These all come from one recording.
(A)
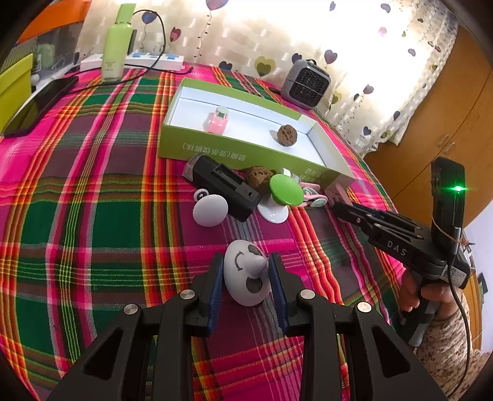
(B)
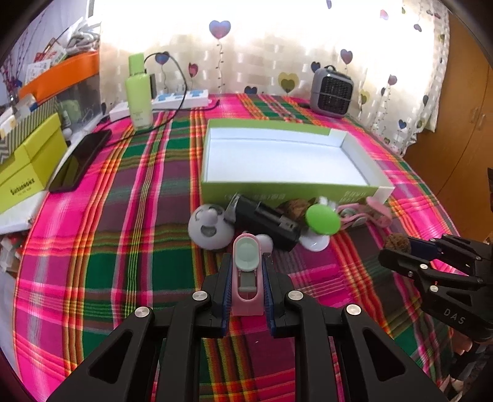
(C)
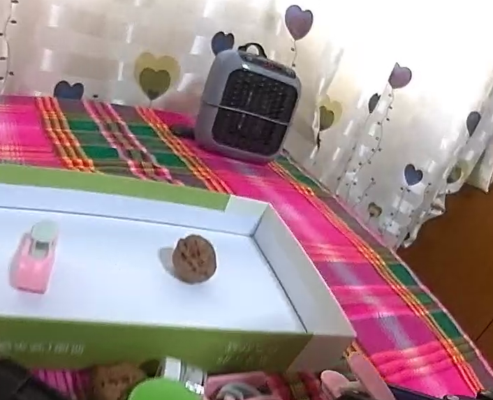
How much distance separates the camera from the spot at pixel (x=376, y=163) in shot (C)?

roughly 1017 mm

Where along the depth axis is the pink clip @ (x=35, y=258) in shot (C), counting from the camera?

roughly 210 mm

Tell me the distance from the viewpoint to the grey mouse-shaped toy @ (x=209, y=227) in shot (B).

roughly 153 mm

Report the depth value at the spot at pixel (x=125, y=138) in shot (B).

roughly 277 mm

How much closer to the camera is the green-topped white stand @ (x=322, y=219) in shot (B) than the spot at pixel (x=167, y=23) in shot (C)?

449 mm

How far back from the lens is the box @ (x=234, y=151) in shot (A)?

roughly 167 mm

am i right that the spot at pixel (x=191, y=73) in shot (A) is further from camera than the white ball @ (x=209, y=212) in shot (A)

yes

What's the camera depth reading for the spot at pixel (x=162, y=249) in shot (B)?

roughly 156 mm

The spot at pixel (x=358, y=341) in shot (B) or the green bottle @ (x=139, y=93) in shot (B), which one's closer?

the spot at pixel (x=358, y=341) in shot (B)

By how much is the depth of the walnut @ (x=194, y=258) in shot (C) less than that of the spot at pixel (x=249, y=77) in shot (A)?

204 mm

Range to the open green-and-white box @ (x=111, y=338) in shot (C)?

roughly 178 mm

